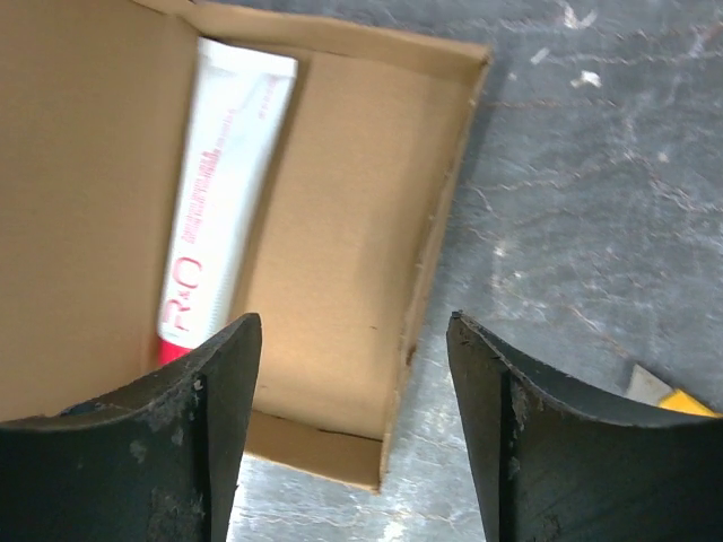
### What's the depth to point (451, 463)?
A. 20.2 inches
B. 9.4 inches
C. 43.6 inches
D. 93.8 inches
B

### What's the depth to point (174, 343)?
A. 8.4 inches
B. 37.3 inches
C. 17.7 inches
A

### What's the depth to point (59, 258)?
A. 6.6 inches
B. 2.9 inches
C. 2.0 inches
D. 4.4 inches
A

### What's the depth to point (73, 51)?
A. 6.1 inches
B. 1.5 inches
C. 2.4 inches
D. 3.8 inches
A

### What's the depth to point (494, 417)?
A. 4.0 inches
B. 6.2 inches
A

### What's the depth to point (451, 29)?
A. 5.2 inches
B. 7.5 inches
B

